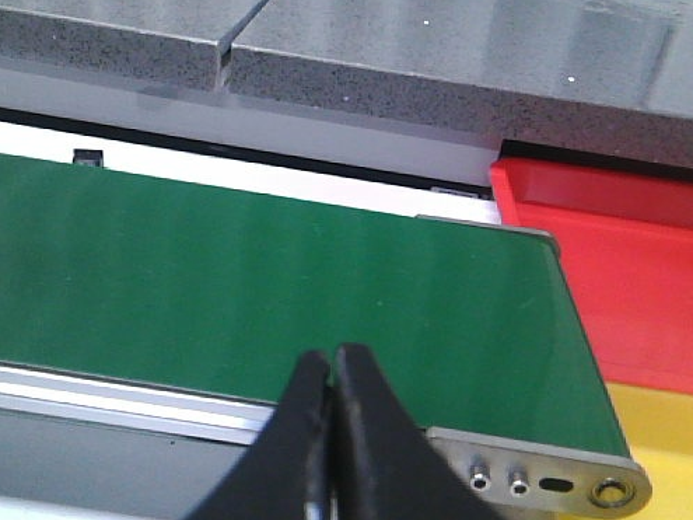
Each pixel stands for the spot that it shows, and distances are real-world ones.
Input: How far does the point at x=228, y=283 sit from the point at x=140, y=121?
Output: Around 29.5 cm.
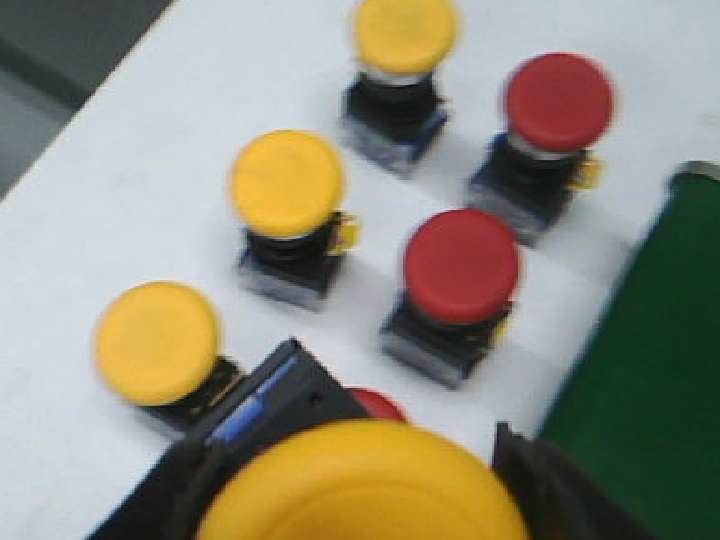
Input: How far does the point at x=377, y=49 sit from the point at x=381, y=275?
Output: Around 9.0 cm.
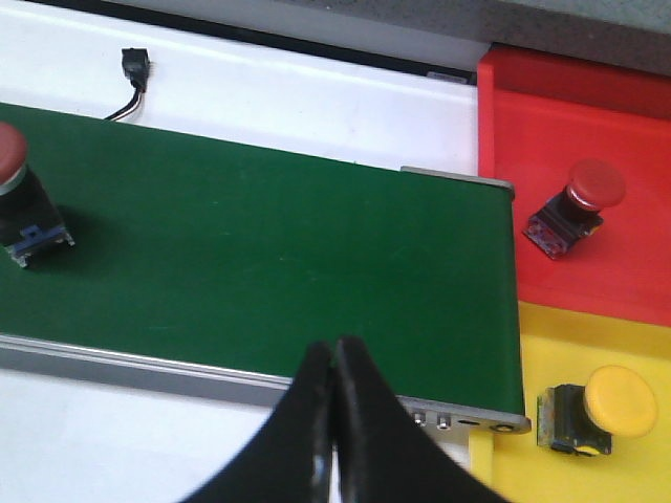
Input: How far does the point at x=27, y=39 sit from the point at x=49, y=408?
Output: Around 33.1 cm.
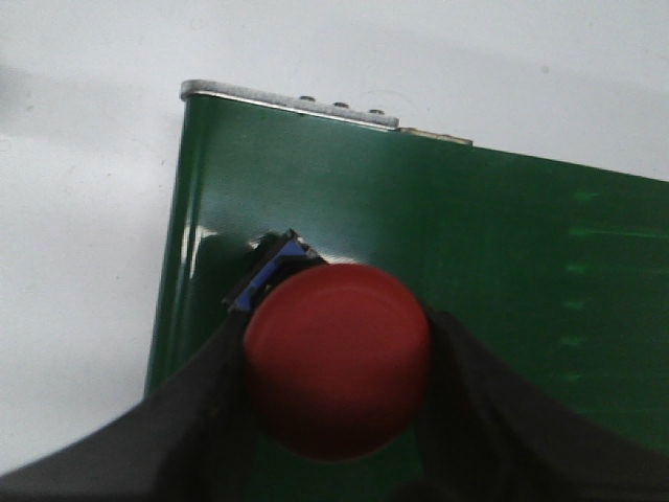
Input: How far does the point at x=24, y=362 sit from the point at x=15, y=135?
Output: Around 10.2 cm.
